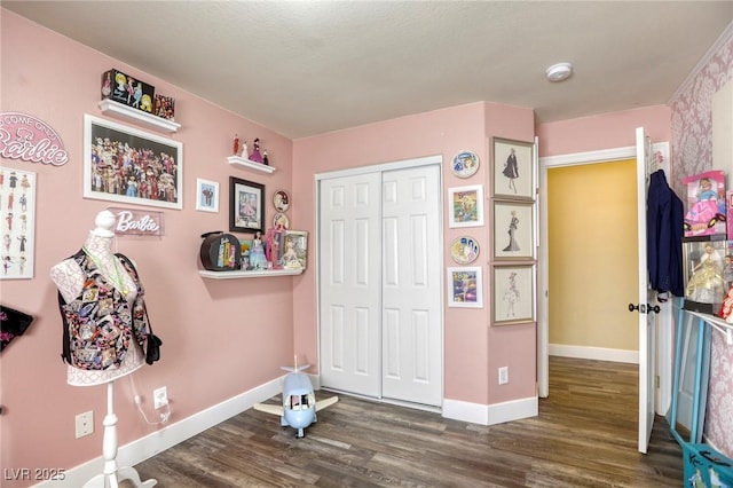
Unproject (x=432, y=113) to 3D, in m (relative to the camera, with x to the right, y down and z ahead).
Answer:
(0.54, -1.06, 2.84)

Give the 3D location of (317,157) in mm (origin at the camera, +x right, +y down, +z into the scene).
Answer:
(-473, -840, 3369)

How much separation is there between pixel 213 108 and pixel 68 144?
1.06 m

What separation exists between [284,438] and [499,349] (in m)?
1.71

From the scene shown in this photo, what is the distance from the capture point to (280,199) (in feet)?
10.8

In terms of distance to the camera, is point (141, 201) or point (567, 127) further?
point (567, 127)

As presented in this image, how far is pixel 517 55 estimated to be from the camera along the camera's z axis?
80.1 inches

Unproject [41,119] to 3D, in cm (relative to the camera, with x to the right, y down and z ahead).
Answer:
(-164, -63, 175)

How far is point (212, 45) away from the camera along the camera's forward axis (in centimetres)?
193

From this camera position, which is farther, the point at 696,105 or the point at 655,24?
the point at 696,105

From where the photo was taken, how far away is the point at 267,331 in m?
3.14

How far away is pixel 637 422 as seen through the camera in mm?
2594

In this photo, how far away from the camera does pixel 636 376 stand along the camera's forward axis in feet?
11.7

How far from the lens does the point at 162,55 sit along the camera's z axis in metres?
2.03

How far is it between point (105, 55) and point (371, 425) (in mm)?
2973

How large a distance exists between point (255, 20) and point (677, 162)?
3037 mm

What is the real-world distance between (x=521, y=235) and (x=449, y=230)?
56cm

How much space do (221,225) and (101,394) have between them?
131 centimetres

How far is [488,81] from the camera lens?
7.72 feet

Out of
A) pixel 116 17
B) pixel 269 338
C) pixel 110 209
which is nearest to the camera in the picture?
pixel 116 17

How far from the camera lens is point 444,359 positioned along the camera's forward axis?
2779mm

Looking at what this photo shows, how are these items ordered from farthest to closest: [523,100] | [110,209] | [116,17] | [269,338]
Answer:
[269,338], [523,100], [110,209], [116,17]

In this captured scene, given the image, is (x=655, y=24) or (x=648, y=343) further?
(x=648, y=343)
